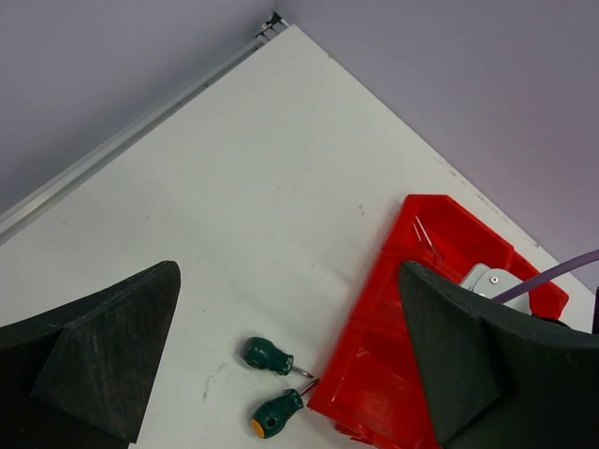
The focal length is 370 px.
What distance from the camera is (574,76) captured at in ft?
1.71

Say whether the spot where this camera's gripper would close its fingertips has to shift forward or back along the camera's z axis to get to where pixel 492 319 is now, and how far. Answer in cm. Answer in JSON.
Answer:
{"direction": "back", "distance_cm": 6.6}

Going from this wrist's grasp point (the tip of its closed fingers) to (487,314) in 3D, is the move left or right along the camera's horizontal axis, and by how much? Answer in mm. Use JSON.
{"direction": "right", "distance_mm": 51}

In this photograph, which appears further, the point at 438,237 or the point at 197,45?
the point at 438,237

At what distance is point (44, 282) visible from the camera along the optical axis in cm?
37.2

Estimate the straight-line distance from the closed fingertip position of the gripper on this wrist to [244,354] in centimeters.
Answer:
29.0

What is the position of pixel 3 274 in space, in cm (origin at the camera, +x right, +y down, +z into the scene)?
(-29.8, 4.5, 36.1)

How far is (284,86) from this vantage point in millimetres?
609

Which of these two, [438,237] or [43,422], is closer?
[43,422]

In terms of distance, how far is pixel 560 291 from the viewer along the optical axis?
0.60 meters

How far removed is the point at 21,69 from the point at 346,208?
1.364ft

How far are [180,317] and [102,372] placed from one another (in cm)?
33.7

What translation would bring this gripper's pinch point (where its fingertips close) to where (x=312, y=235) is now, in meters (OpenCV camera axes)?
(0.020, -0.008, 0.375)

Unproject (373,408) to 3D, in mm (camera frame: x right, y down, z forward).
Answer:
(92, 229, 464)

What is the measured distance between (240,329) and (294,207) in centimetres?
18.9

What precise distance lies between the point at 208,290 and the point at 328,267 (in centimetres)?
16.9

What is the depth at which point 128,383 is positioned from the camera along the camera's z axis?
0.11 meters

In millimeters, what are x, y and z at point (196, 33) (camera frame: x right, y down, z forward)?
(-148, -273, 505)

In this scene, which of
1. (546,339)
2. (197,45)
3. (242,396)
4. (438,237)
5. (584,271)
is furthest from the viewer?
(584,271)

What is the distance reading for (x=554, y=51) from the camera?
20.26 inches

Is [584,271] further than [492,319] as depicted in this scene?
Yes

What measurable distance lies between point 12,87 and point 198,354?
0.31 metres

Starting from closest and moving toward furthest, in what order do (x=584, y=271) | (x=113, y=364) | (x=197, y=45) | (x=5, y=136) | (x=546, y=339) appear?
(x=546, y=339) < (x=113, y=364) < (x=5, y=136) < (x=197, y=45) < (x=584, y=271)

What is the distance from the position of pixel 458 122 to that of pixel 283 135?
1.067 ft

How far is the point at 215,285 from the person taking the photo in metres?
0.44

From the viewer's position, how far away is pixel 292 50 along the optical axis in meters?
0.65

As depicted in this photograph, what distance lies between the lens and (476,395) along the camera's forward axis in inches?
3.35
